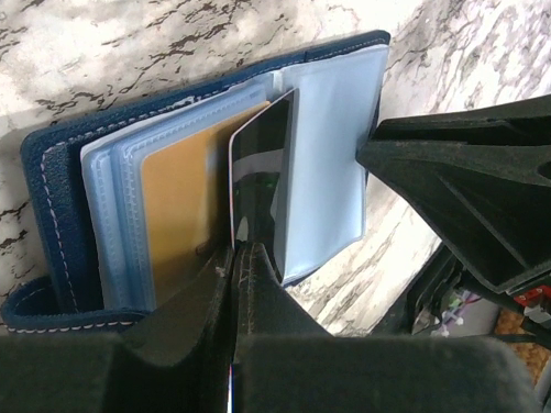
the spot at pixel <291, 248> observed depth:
200 millimeters
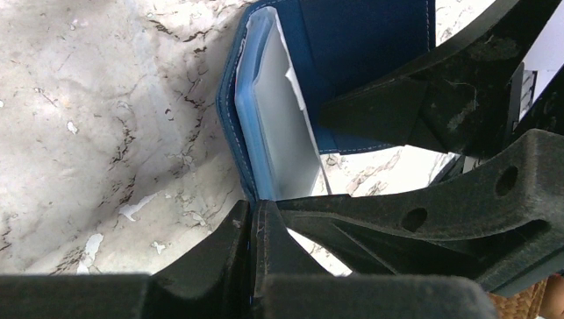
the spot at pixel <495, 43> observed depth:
147 millimeters
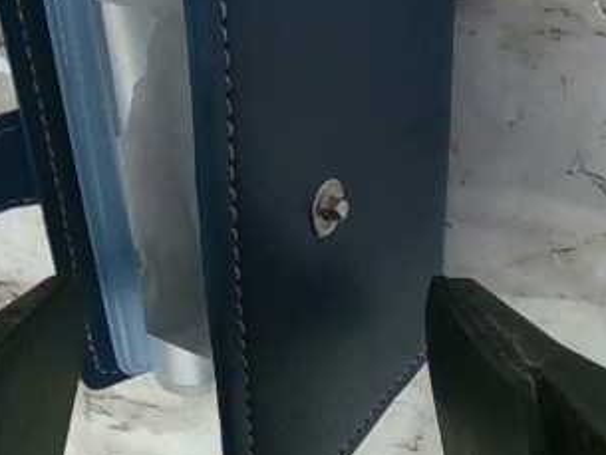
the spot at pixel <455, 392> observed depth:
130 millimeters
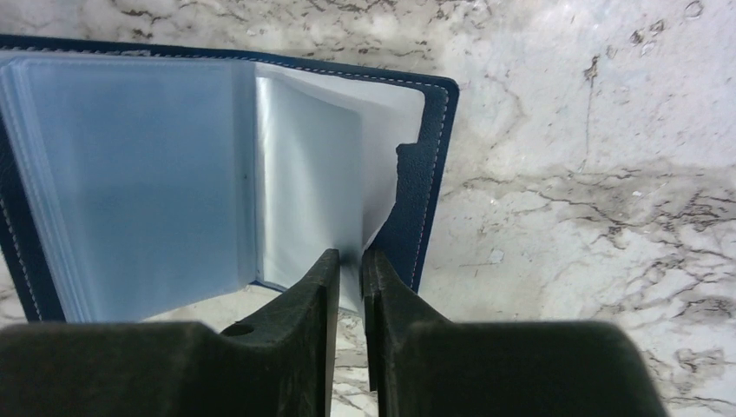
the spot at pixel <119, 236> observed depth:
128 millimeters
